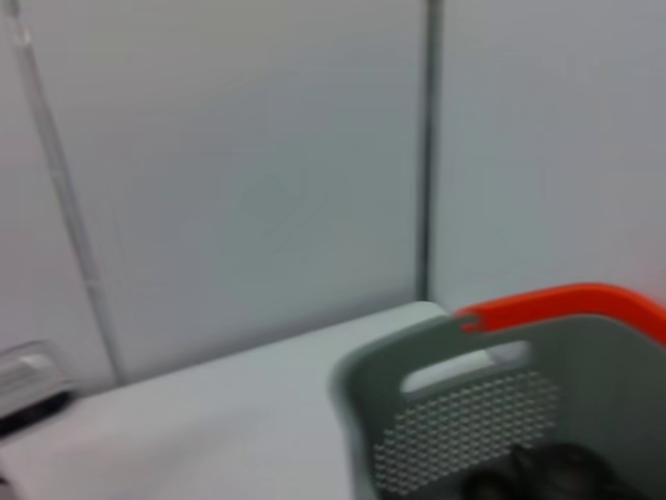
Q1. Find which of the spot at (x=439, y=445) and the spot at (x=481, y=140) lies farther from the camera.
A1. spot at (x=481, y=140)

Q2. Tell me the distance from the viewpoint to the spot at (x=385, y=365). (in cm) Leave out the unit.
A2. 46.8

Q3. closest to cam between the spot at (x=77, y=400) and the spot at (x=47, y=175)?
A3. spot at (x=47, y=175)

